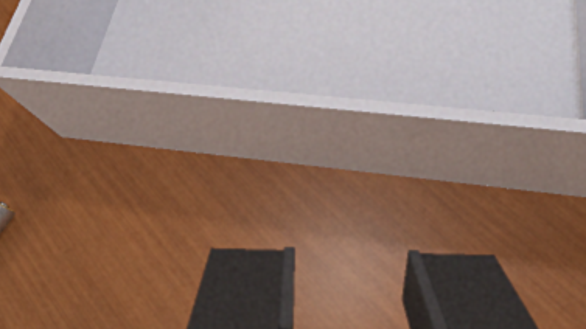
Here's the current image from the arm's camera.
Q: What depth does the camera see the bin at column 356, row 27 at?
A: about 28 cm
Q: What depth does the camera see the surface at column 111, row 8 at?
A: about 30 cm
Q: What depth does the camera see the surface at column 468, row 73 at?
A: about 26 cm
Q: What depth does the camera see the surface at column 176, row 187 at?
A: about 26 cm
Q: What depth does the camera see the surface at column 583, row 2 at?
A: about 26 cm
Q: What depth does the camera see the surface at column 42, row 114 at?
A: about 25 cm
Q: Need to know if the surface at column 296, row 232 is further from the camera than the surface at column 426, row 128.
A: yes
